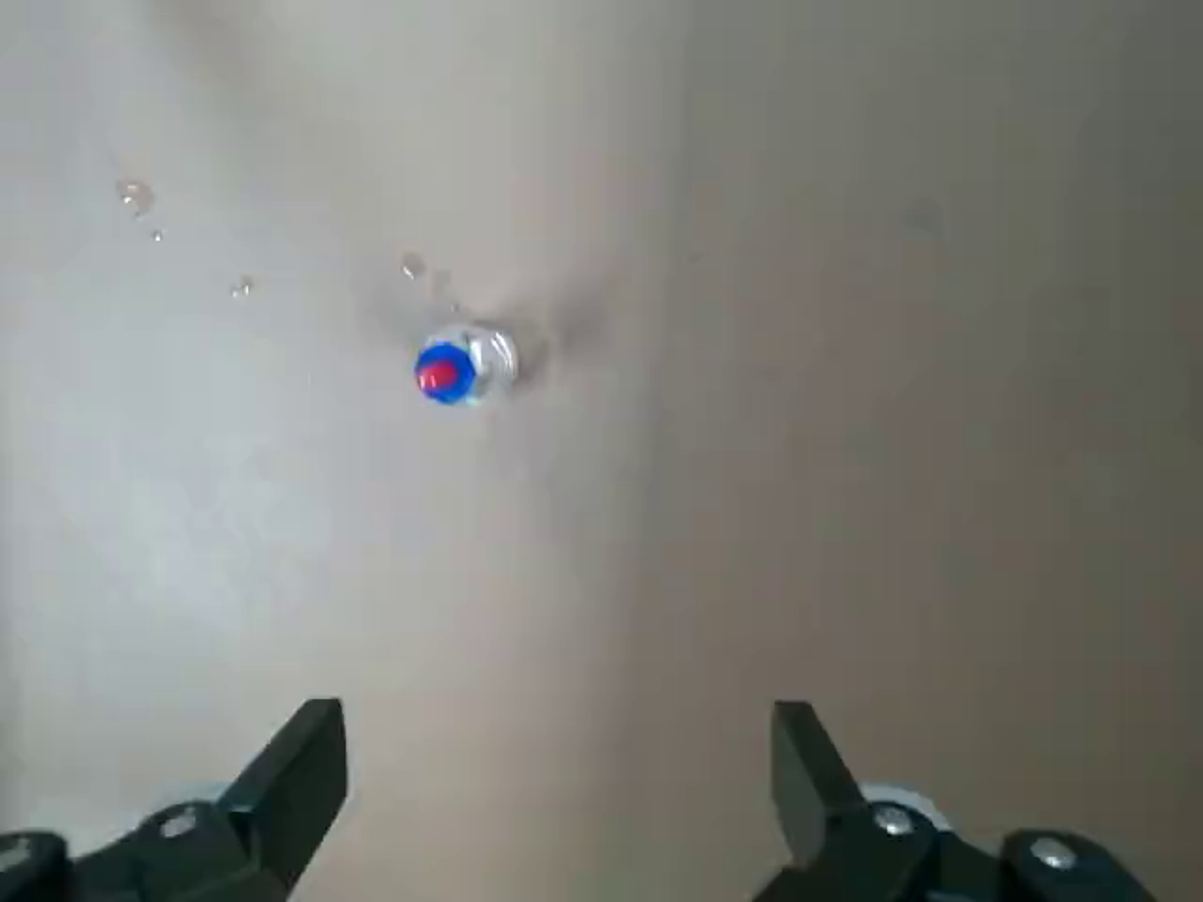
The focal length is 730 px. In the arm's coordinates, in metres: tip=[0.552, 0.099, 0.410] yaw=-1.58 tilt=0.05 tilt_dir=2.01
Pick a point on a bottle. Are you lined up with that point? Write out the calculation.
Bottle: at (465, 365)
Going straight down, the gripper lands at: (620, 452)
Error right in the picture ≈ -0.095 m
Error up in the picture ≈ 0.068 m
Picture right, in the arm's axes = (cos(yaw), sin(yaw)) = (cos(-1.58), sin(-1.58)) = (-0.009, -1.000)
Picture up, in the arm's axes = (-sin(yaw), cos(yaw)) = (1.000, -0.009)
Move = error right × picture right + error up × picture up = -0.095 × (-0.009, -1.000) + 0.068 × (1.000, -0.009) = (0.069, 0.094) m
Goal = tip + move = (0.552, 0.099) + (0.069, 0.094) = (0.621, 0.193) m
Length of the move = √(0.069² + 0.094²) = 0.117 m
Lined up (within 0.02 m)? 0.117 ≥ 0.02, so no
